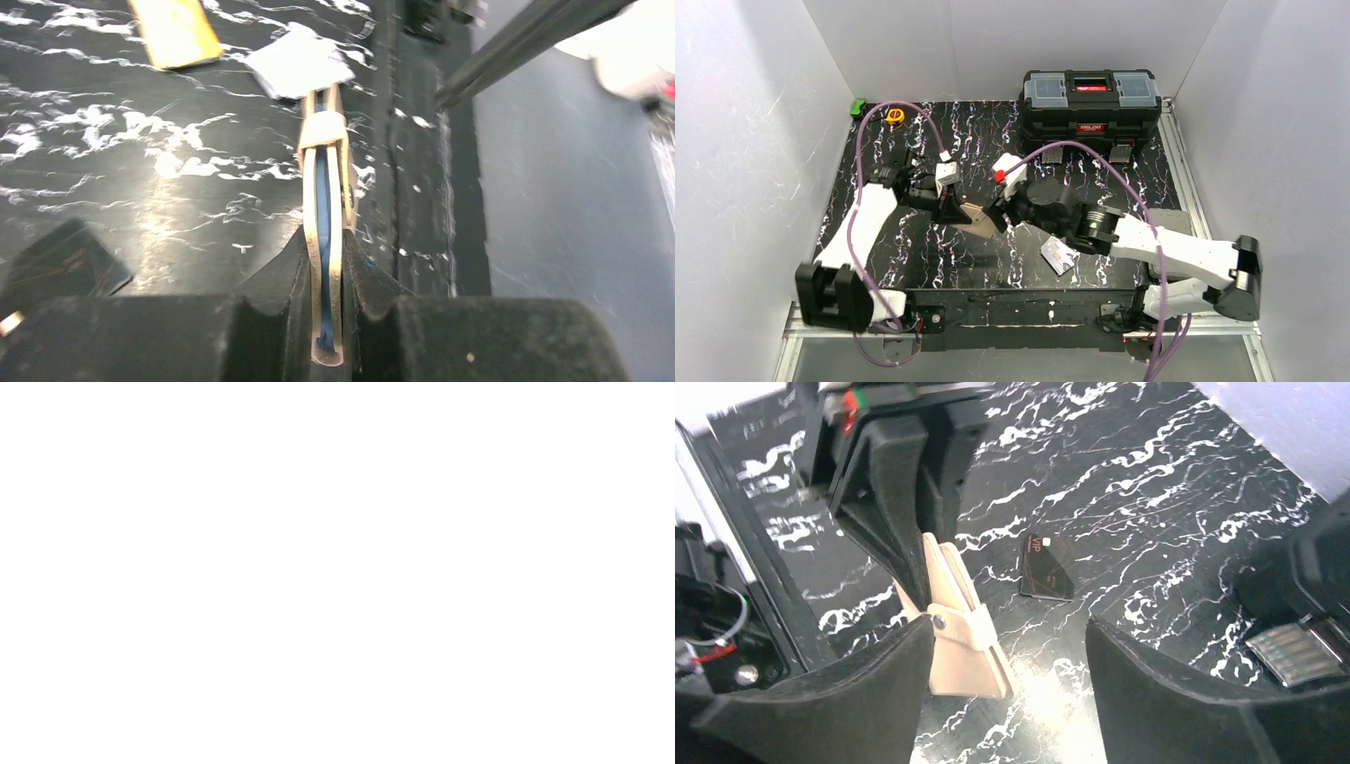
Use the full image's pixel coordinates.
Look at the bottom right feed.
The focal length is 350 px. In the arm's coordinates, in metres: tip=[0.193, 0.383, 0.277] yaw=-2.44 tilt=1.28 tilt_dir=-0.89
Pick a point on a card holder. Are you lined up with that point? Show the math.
Card holder: pixel (963, 645)
Going straight down, the gripper lands at: (1001, 647)
Offset right in the picture ≈ -0.022 m
Offset up in the picture ≈ 0.003 m
Picture right, in the arm's axes = (cos(yaw), sin(yaw)) = (cos(-2.44), sin(-2.44)) = (-0.764, -0.645)
Picture up, in the arm's axes = (-sin(yaw), cos(yaw)) = (0.645, -0.764)
Move = offset right × picture right + offset up × picture up = -0.022 × (-0.764, -0.645) + 0.003 × (0.645, -0.764) = (0.019, 0.012) m
New position = tip + move = (0.193, 0.383) + (0.019, 0.012) = (0.212, 0.395) m
Length of the move = √(0.019² + 0.012²) = 0.022 m
Lined up (within 0.02 m)? 0.022 ≥ 0.02, so no
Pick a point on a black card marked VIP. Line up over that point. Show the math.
Black card marked VIP: pixel (1046, 568)
Going straight down, the gripper lands at: (1001, 647)
Offset right in the picture ≈ 0.068 m
Offset up in the picture ≈ 0.141 m
Picture right, in the arm's axes = (cos(yaw), sin(yaw)) = (cos(-2.44), sin(-2.44)) = (-0.764, -0.645)
Picture up, in the arm's axes = (-sin(yaw), cos(yaw)) = (0.645, -0.764)
Move = offset right × picture right + offset up × picture up = 0.068 × (-0.764, -0.645) + 0.141 × (0.645, -0.764) = (0.039, -0.152) m
New position = tip + move = (0.193, 0.383) + (0.039, -0.152) = (0.232, 0.231) m
Length of the move = √(0.039² + (-0.152)²) = 0.157 m
Lined up before the move (within 0.02 m)? 0.157 ≥ 0.02, so no
